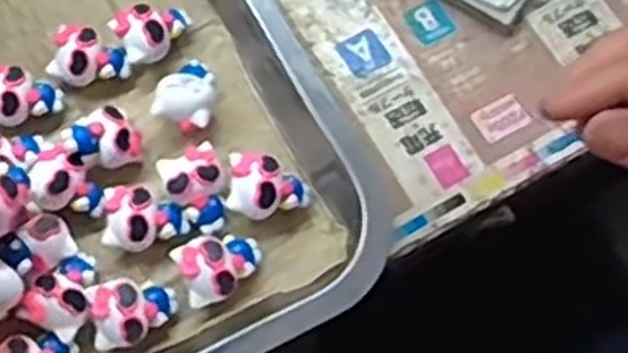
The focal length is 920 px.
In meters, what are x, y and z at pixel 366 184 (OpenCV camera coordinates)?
(0.021, 0.003, 0.394)

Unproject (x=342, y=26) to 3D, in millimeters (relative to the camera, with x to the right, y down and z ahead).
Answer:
(13, -70, 431)

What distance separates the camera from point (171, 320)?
1.239 ft

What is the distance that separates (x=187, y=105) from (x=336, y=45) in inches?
3.20

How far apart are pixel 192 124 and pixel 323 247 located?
0.248 feet

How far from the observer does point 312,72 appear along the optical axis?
40.1 centimetres

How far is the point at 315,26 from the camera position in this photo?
1.412ft

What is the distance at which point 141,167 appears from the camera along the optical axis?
39.6 cm

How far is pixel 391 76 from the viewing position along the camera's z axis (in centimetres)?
42.4

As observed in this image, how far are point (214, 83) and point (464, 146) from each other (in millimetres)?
114

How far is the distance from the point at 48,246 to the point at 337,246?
0.119 m

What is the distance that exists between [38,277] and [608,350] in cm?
30.7

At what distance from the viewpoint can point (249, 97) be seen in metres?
0.412

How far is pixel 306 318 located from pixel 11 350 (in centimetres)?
11.4

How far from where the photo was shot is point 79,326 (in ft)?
1.179

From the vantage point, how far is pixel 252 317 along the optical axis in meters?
0.376

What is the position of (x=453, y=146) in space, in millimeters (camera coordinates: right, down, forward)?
(60, -14, 419)

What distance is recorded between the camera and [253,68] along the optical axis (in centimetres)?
41.5
